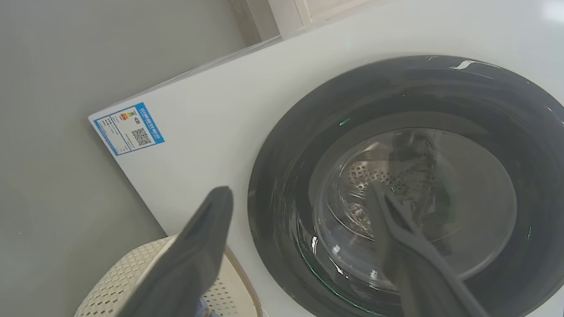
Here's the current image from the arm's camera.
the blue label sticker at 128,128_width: 65 mm
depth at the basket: 618 mm
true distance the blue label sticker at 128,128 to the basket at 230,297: 370 mm
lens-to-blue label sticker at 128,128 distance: 488 mm
